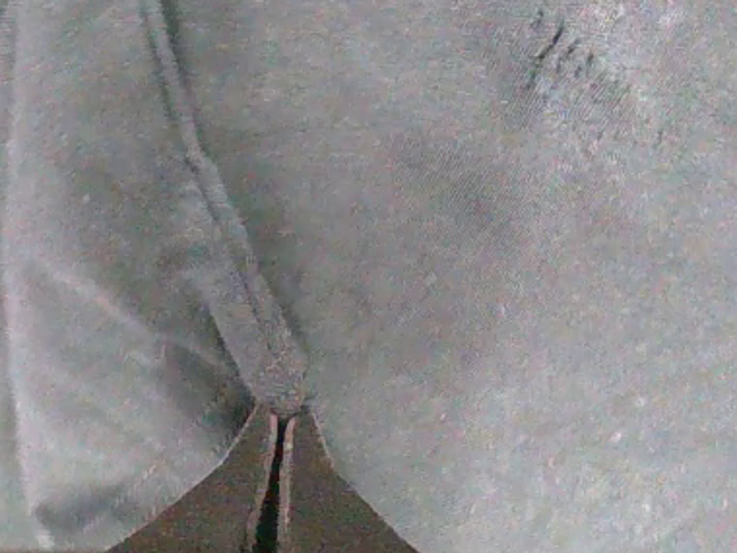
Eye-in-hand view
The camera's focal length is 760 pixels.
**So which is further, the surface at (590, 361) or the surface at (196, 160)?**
The surface at (590, 361)

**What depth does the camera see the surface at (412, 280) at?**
15.2 centimetres

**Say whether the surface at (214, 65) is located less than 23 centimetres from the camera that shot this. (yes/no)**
Yes

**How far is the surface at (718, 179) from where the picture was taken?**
14.5 centimetres

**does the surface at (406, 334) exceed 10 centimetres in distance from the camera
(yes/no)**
Yes

